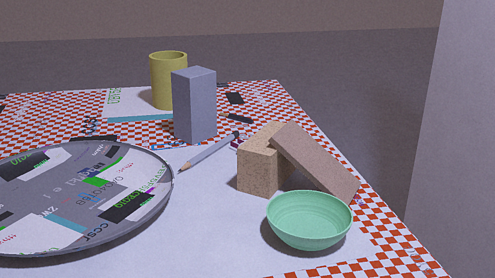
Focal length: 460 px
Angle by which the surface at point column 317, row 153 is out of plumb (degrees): 56 deg
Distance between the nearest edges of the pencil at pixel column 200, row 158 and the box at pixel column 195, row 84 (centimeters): 2.0 cm
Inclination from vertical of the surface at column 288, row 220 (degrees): 89 deg
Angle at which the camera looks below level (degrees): 25 deg
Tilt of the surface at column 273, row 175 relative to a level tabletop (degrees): 90 deg
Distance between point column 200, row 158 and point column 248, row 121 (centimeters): 14.0 cm
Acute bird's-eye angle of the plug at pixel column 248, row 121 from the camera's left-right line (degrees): 32 deg
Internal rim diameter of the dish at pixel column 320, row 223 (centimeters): 7.9 cm
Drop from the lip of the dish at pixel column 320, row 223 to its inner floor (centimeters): 2.1 cm
